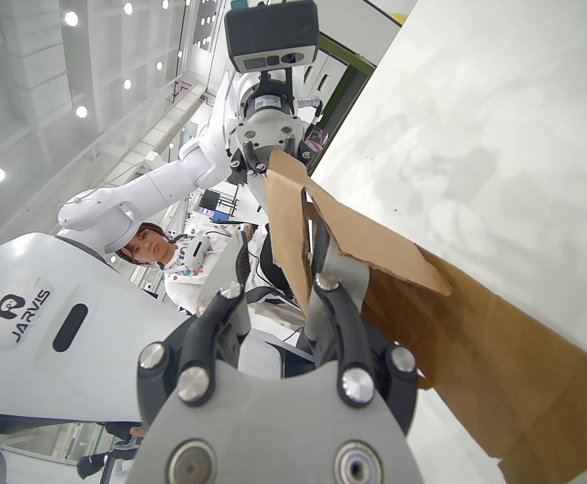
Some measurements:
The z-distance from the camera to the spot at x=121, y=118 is 4625 mm.
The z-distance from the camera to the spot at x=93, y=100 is 3799 mm.
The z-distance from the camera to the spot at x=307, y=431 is 50 mm.
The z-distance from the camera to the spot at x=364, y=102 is 472 mm.
